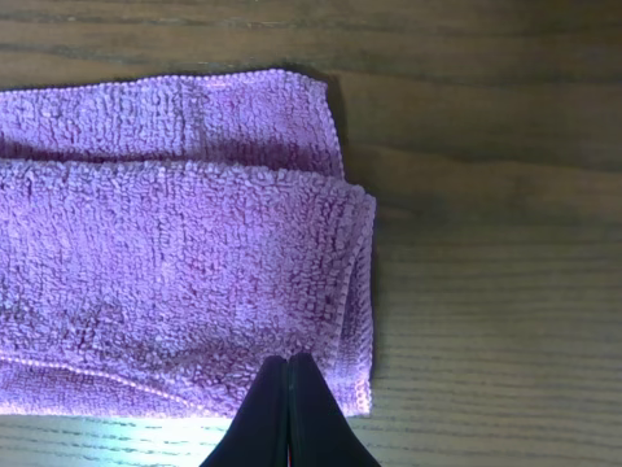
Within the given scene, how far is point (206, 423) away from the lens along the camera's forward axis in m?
0.157

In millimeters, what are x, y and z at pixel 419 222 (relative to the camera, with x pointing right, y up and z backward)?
(38, 4, -152)

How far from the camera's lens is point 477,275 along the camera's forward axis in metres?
0.152

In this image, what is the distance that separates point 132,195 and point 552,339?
0.153 meters

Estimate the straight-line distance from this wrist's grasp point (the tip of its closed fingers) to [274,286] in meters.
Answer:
0.045

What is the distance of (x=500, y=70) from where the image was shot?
0.488ft

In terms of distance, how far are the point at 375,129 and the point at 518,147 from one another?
1.95 inches

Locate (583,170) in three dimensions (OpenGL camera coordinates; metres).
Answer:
(0.093, 0.021, -0.149)

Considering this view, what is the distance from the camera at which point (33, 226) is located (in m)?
0.141

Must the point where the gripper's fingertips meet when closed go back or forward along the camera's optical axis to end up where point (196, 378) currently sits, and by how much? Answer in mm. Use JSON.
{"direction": "forward", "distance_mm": 36}

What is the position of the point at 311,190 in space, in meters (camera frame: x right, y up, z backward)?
(0.000, 0.014, -0.134)

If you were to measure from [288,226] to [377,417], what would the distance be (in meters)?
0.078

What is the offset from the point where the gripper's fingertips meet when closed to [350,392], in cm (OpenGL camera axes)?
(2.0, -1.9, -4.8)

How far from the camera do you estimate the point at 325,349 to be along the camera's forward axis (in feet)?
0.431

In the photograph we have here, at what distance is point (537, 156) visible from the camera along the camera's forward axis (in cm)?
14.9

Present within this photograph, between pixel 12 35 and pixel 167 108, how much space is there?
0.073 metres

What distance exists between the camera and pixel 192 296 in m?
0.139

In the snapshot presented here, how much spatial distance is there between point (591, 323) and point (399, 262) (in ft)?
0.224

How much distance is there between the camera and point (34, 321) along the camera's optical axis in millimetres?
143

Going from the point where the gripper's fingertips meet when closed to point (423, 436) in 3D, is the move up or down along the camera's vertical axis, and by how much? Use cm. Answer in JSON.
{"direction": "down", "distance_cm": 3.9}

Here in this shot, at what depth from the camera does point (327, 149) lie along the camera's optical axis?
0.145 metres

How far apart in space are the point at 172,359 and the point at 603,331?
147 millimetres
